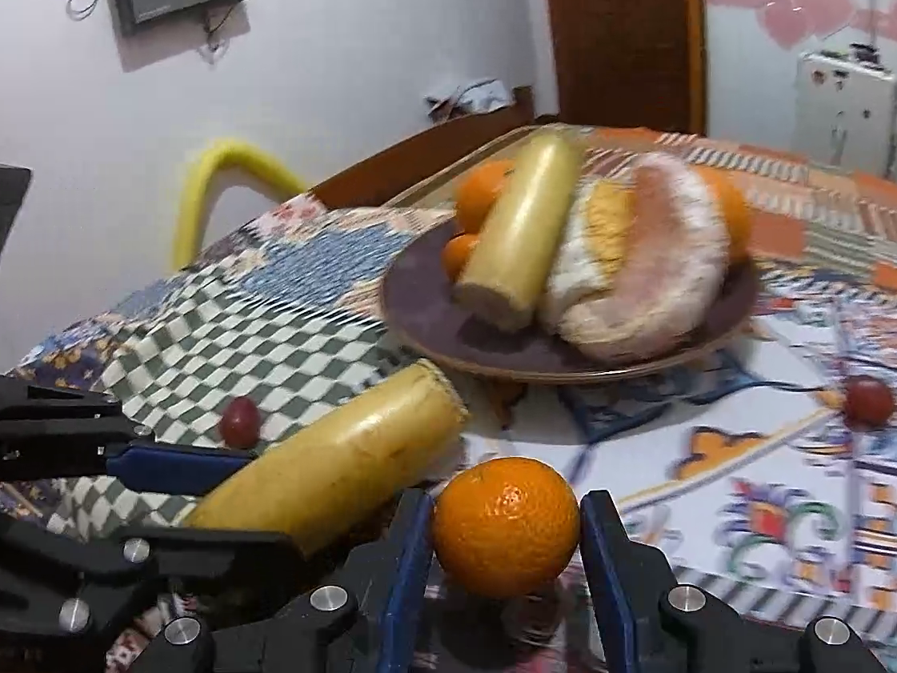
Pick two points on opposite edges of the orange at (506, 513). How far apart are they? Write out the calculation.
Physical span ≈ 3.3 cm
Edge pixels: (506, 458), (506, 597)
Span in the image = 597 - 458 = 139 px
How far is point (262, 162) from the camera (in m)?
1.197
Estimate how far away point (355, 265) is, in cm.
33.1
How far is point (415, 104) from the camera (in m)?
1.732
